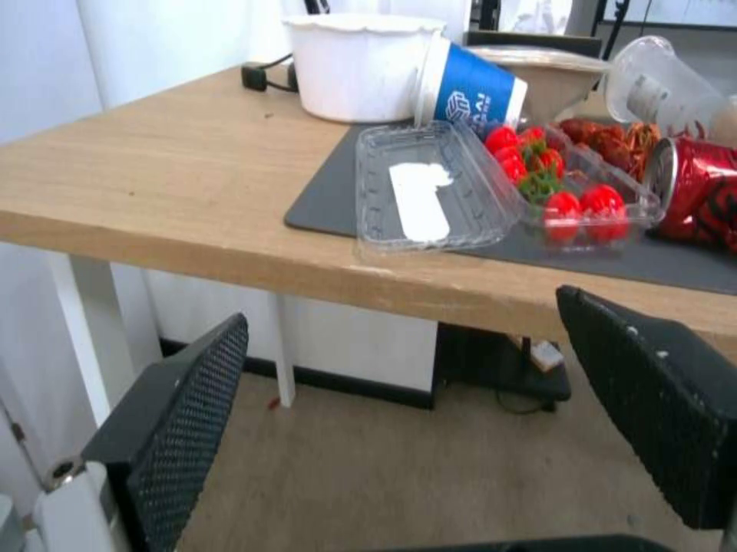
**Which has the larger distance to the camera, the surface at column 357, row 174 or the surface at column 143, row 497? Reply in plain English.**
The more distant is the surface at column 357, row 174.

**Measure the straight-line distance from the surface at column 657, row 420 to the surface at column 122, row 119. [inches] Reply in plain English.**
Close to 22.7in.

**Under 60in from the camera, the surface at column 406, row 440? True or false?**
true

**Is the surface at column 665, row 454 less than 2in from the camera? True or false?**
false

